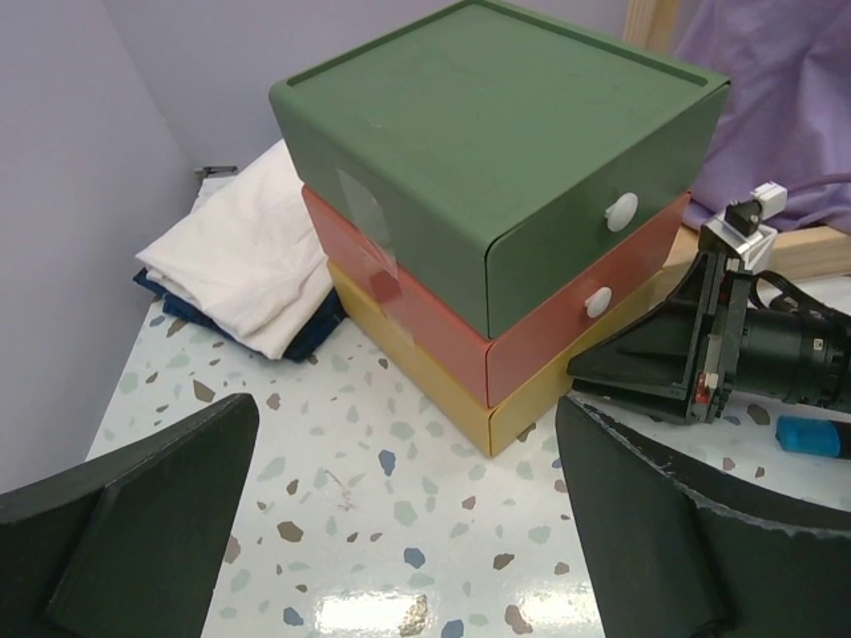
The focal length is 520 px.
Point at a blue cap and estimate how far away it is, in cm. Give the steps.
Location: (799, 435)
Opposite edges: (807, 453), (811, 419)
Size in pixels = sqrt((811 - 807)^2 + (453 - 419)^2) = 34 px
Actual size ≈ 2.5 cm
Depth = focal length * actual size / size in pixels = 520 * 2.5 / 34 = 38.2 cm
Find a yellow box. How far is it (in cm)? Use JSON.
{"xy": [492, 428], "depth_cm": 34.7}
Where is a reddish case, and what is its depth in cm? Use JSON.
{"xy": [492, 366], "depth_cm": 28.7}
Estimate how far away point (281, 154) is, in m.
0.56
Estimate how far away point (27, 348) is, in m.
0.41
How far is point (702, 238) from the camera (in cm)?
38.7
